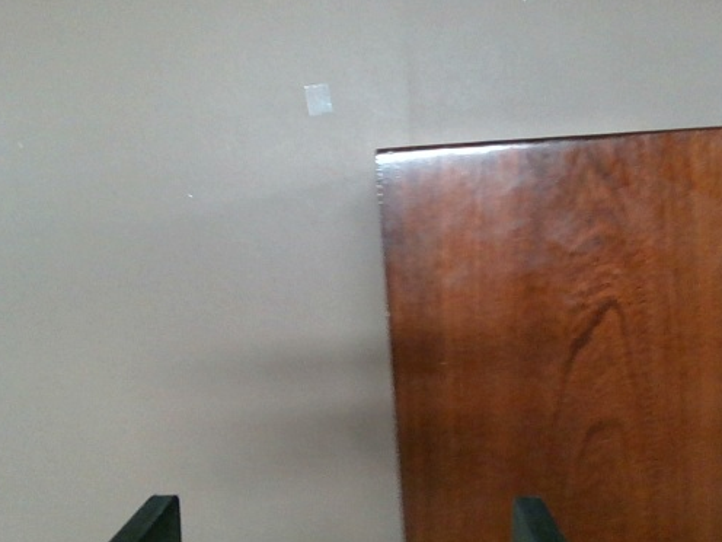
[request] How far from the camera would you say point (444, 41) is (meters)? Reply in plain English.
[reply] Point (444, 41) sits 0.575 m from the camera.
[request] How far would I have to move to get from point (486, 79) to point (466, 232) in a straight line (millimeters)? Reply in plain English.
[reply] As the crow flies, point (486, 79) to point (466, 232) is 261 mm.
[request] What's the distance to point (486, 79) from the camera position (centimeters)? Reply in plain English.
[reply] In camera coordinates, point (486, 79) has a depth of 57.7 cm.
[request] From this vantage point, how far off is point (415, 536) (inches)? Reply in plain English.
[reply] The estimated depth of point (415, 536) from the camera is 16.1 in.
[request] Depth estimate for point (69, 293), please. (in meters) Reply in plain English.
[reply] From the viewpoint of this photo, point (69, 293) is 0.620 m away.
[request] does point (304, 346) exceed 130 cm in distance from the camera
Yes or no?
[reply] no
